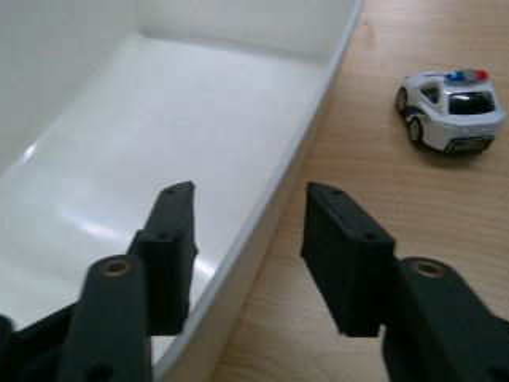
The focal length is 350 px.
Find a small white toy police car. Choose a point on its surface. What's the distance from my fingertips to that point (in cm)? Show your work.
Where the fingertips would meet: at (247, 210), depth ≈ 11.2 cm
Small white toy police car: at (449, 107), depth ≈ 18.5 cm
Forward = object depth - fingertip depth = 18.5 - 11.2 = 7.3 cm
Right of the fingertips ≈ 11.5 cm
Down from the fingertips ≈ -5.1 cm
Total distance = sqrt(forward^2 + right^2 + down^2) = sqrt(7.3^2 + 11.5^2 + (-5.1)^2) = 14.5 cm
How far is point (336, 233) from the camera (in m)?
0.08
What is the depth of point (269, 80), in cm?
26.0
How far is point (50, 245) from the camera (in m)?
0.20
